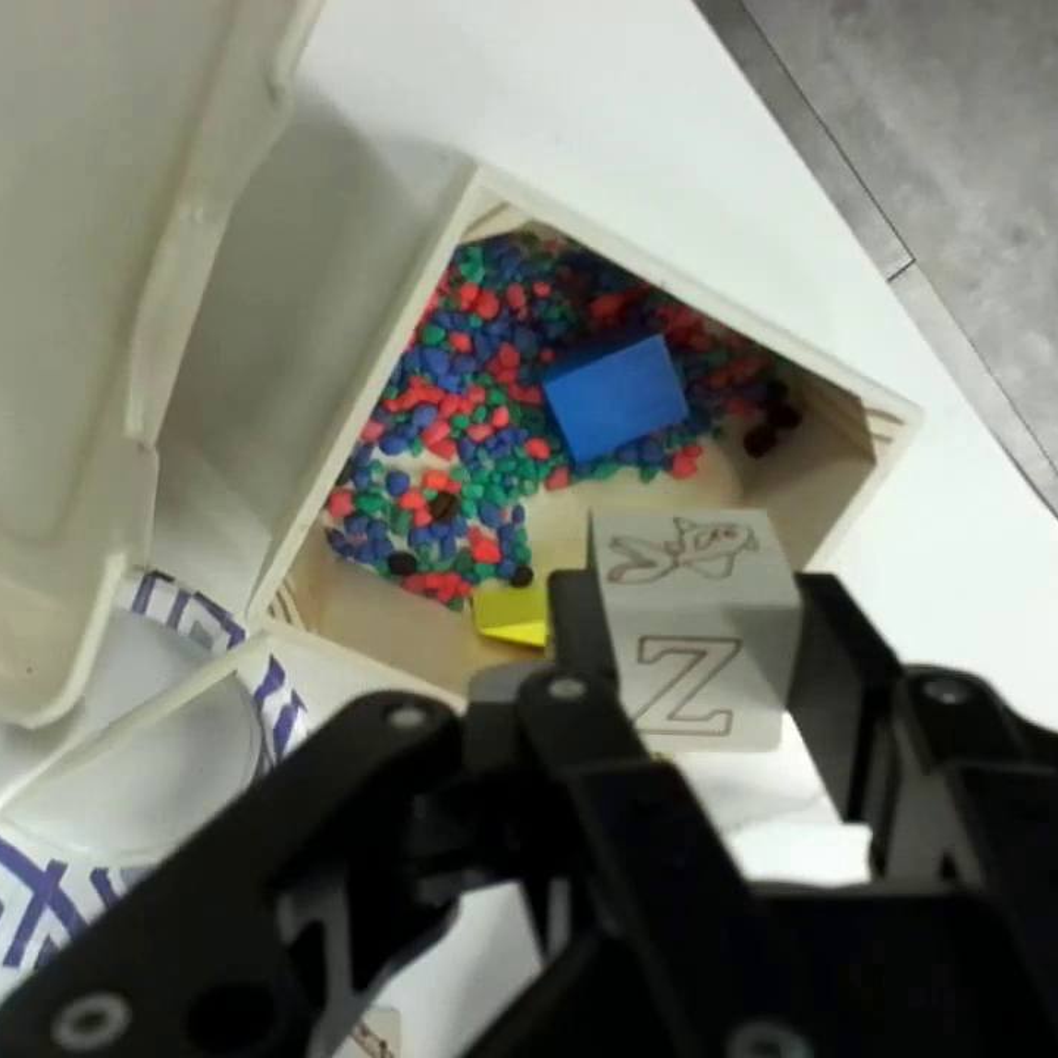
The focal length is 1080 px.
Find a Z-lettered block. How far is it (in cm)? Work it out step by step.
Pixel: (691, 567)
Edges: (694, 512), (698, 750)
Apparent size = √((698 − 694)² + (750 − 512)²) = 238 px
Physical size ≈ 3.9 cm
Depth = focal length × physical size ÷ apparent size = 1080 × 3.9 ÷ 238 = 17.7 cm
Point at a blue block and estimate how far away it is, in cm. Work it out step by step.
Pixel: (612, 387)
Edges: (554, 416), (674, 368)
Apparent size = √((674 − 554)² + (416 − 368)²) = 129 px
Physical size ≈ 3.7 cm
Depth = focal length × physical size ÷ apparent size = 1080 × 3.7 ÷ 129 = 31.0 cm
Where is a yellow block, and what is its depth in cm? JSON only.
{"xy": [507, 607], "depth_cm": 33.7}
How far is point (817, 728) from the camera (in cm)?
15.0
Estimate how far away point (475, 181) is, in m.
0.245
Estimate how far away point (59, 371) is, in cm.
27.0
